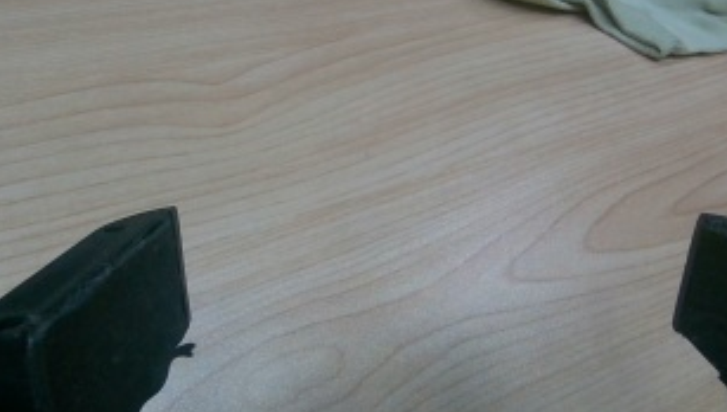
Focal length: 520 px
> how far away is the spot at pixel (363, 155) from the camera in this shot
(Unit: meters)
Close to 0.177 meters.
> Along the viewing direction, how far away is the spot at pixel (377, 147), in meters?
Estimated at 0.180 meters.
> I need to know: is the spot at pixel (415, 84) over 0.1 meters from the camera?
yes
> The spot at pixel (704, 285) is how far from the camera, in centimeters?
It's roughly 8.4 centimeters from the lens.
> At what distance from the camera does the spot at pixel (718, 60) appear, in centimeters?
Roughly 23.4 centimeters from the viewpoint.
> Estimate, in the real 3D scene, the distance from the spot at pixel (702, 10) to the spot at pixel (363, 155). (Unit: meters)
Somewhere around 0.201 meters.
